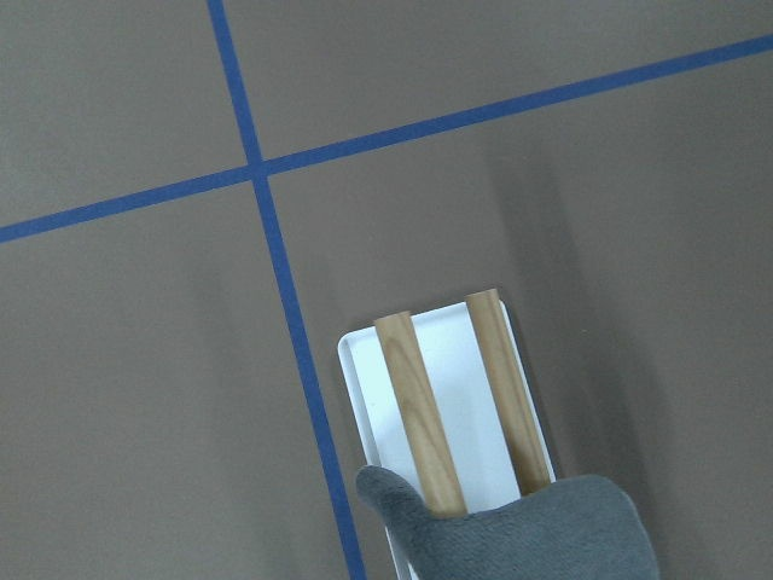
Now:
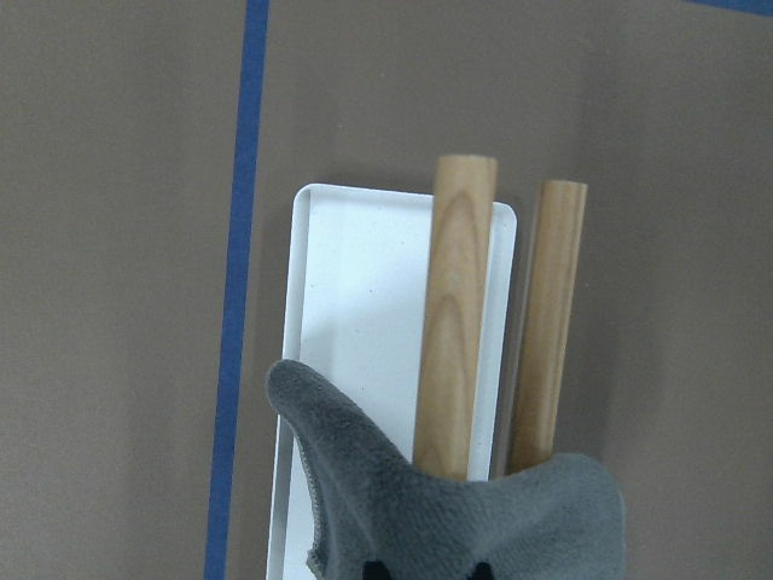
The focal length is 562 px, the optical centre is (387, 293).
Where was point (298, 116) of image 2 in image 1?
[324, 289]
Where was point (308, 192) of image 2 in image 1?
[345, 341]
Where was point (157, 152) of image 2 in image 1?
[237, 349]
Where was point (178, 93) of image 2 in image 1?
[239, 305]
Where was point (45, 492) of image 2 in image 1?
out of view
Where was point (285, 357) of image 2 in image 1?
[372, 464]
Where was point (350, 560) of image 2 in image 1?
out of view
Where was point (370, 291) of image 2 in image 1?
hidden
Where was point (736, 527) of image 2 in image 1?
out of view
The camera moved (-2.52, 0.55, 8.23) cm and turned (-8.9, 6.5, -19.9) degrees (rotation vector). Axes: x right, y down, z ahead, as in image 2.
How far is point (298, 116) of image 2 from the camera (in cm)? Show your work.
Same point in image 1: (324, 289)
Lens distortion: small
Corrected for the turn = (324, 289) rotated by (8.9, -6.5, 19.9) degrees = (279, 168)
Parallax in y = 168 − 116 = 52 px
Pixels from centre = 168 − 293 = -125 px
Depth = (focal length × move down − pixels from centre × move ahead) / parallax = (562 × 0.55 − (-125) × 8.23) / 52 = (309.1 − (-1028.75)) / 52 = 1337.85 / 52 = 25.7 cm
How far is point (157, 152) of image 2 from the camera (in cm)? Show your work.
Same point in image 1: (237, 349)
Lens distortion: small
Corrected for the turn = (237, 349) rotated by (8.9, -6.5, 19.9) degrees = (171, 196)
Parallax in y = 196 − 152 = 44 px
Pixels from centre = 196 − 293 = -97 px
Depth = (focal length × move down − pixels from centre × move ahead) / parallax = (562 × 0.55 − (-97) × 8.23) / 44 = (309.1 − (-798.31)) / 44 = 1107.41 / 44 = 25.2 cm
